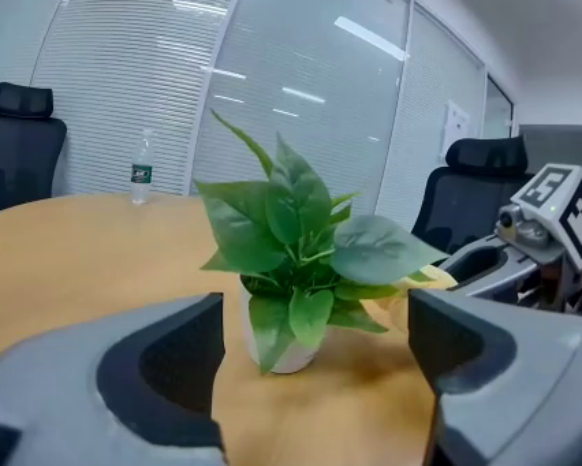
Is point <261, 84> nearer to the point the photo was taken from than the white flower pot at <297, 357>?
no
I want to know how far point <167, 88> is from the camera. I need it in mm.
775 millimetres
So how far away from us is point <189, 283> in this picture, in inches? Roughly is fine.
12 inches
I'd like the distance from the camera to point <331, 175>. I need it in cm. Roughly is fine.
112 centimetres
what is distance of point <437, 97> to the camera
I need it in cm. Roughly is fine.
113 centimetres
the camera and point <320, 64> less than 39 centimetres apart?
no
